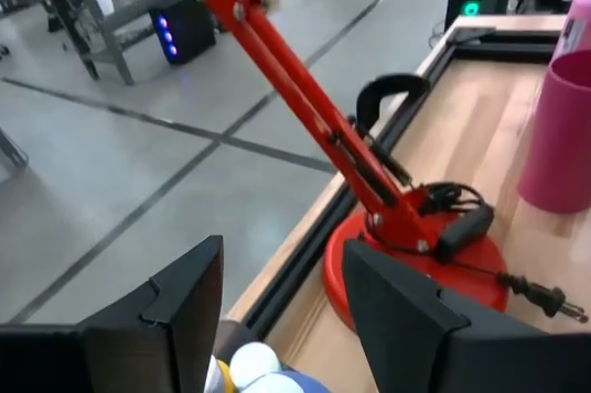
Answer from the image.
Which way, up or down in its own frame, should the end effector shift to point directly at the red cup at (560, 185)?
Down.
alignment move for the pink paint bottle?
31.4 cm right; 8.9 cm up.
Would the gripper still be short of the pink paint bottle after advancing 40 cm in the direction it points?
No.
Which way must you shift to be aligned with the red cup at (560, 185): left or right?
Right.
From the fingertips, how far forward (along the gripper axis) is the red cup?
~20.4 cm.
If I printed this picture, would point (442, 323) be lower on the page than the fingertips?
Yes.
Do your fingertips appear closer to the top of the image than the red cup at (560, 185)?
No.
